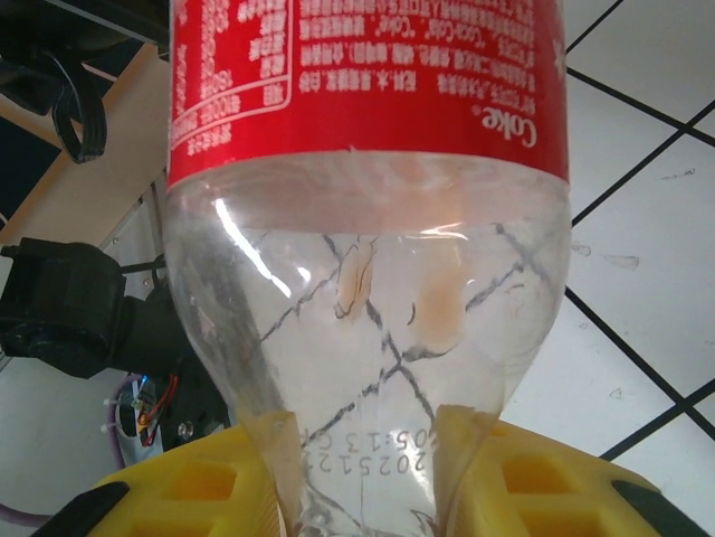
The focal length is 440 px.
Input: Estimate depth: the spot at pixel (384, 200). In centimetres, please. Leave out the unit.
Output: 7
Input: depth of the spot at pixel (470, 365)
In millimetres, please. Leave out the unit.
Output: 71
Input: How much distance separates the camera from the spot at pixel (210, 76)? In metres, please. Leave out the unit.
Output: 0.07
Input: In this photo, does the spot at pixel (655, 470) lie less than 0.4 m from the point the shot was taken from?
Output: yes
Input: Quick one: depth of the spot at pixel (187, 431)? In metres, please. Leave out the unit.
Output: 0.35
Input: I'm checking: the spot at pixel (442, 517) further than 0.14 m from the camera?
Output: no
